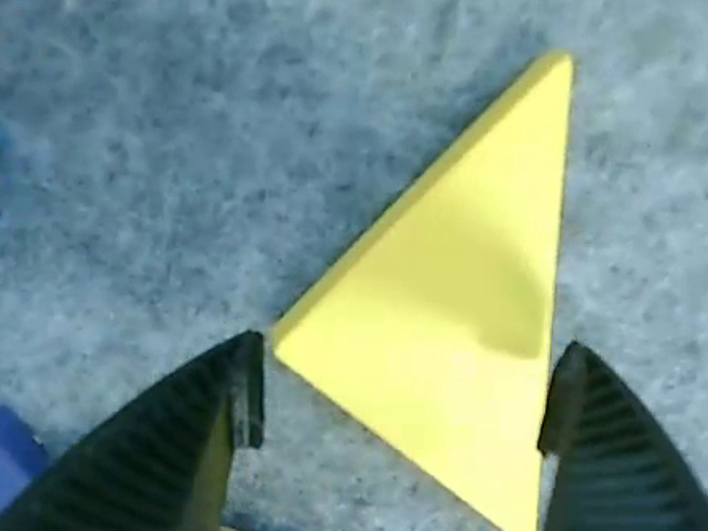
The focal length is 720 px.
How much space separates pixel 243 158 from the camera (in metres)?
0.12

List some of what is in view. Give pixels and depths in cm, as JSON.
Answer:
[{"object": "yellow triangle", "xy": [456, 318], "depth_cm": 12.8}]

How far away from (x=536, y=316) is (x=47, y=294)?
0.285ft

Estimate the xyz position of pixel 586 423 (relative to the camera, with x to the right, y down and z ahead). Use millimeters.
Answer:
(32, 21, 102)

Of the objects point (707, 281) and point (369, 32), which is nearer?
point (369, 32)

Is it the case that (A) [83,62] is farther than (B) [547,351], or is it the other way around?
(B) [547,351]

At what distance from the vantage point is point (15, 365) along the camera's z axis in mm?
131

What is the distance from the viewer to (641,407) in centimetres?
10.5

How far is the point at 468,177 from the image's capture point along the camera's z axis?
11.8 cm

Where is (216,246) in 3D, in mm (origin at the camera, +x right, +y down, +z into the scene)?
(-24, -3, 126)

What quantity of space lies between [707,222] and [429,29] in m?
0.06

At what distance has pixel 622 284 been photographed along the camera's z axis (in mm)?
136

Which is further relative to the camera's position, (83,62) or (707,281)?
(707,281)

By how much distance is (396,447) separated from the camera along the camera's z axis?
135 millimetres

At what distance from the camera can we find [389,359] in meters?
0.13

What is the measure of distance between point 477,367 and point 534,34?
0.191 ft

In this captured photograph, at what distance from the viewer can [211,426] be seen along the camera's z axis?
0.324 feet

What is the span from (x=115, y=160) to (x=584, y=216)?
3.24 inches
